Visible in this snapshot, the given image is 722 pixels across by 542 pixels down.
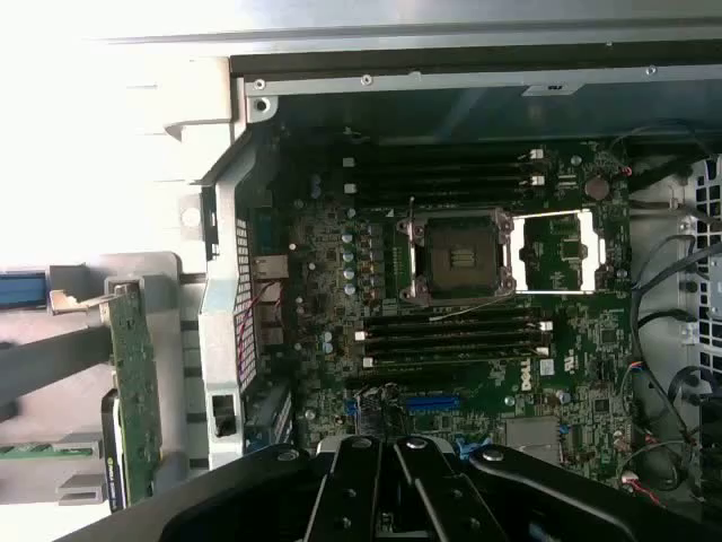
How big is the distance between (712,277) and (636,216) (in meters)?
0.096

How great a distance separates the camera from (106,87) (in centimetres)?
36.4

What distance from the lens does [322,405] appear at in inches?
14.29

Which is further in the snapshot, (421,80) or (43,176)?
(43,176)

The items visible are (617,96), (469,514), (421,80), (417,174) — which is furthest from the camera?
(417,174)

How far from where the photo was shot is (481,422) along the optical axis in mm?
368

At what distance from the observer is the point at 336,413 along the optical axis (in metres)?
0.364

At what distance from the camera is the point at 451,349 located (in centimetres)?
35.9

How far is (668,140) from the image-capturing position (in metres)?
0.367

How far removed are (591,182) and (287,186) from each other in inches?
9.70

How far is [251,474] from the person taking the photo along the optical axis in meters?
0.092

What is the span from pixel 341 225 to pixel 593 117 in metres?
0.197

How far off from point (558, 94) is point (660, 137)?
16.8 cm

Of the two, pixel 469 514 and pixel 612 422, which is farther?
pixel 612 422

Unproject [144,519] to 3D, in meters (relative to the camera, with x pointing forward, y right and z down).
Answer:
(0.076, -0.037, 0.042)

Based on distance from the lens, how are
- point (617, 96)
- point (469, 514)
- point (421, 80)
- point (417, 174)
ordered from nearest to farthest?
point (469, 514)
point (421, 80)
point (617, 96)
point (417, 174)

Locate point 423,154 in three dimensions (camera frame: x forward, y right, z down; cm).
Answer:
(35.6, 5.1, -9.8)

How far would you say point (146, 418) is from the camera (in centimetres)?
32.9

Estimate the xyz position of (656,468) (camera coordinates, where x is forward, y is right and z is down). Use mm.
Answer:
(372, 251, 162)

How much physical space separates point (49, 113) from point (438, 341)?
372 mm

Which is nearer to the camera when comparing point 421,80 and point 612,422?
point 421,80

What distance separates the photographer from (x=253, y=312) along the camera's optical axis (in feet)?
1.072

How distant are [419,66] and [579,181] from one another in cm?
21.7
